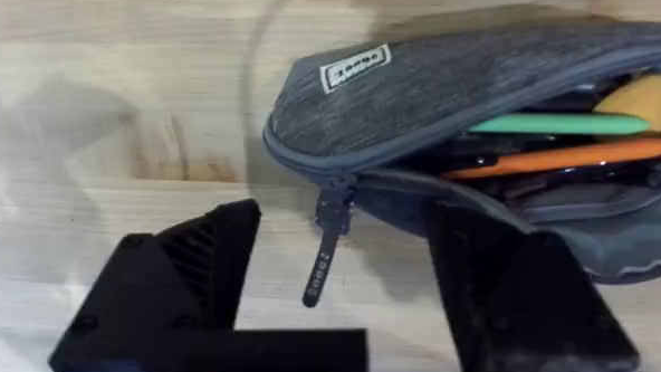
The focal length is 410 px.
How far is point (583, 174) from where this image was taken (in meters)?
0.208

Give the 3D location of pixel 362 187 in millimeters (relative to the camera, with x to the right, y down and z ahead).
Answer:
(16, 1, 199)

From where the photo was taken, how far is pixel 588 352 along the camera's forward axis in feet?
0.297

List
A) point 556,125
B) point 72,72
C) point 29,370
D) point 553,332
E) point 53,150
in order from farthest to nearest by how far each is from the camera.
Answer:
point 29,370 > point 53,150 > point 72,72 > point 556,125 > point 553,332

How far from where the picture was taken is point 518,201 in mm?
218

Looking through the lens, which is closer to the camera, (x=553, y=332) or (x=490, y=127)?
(x=553, y=332)

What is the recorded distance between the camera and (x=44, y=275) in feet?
1.076

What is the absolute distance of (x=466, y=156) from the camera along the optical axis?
0.211 meters

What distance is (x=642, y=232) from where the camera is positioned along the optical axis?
188 mm

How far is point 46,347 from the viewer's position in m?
0.353

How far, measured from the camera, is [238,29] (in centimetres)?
24.9

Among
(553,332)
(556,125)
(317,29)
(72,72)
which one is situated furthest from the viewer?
(72,72)

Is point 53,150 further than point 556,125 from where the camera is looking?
Yes

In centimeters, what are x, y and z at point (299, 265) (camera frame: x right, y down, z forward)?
(-2.2, 5.8, 29.7)

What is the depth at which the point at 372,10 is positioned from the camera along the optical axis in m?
0.236

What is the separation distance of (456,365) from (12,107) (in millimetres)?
369

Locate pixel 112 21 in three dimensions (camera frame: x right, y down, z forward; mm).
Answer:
(-137, -103, 257)

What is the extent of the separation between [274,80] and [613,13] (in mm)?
197

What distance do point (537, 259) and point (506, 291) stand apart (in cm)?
1.8

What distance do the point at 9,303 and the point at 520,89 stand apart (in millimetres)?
409

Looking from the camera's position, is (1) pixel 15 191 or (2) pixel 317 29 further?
(1) pixel 15 191

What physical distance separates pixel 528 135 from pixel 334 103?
10.0 centimetres

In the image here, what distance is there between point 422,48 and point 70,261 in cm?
30.4
